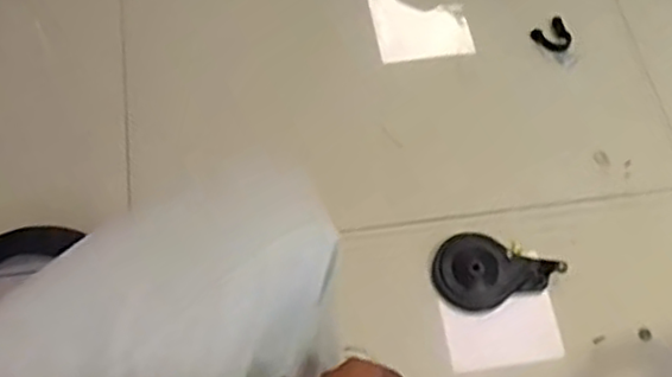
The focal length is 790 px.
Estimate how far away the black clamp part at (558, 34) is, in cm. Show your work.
Endpoints: (531, 39), (562, 19)
Physical span ≈ 5.7 cm
Span in pixels = sqrt((562 - 531)^2 + (39 - 19)^2) = 37 px
Distance = focal length * physical span / span in pixels = 790 * 5.7 / 37 = 121.7 cm
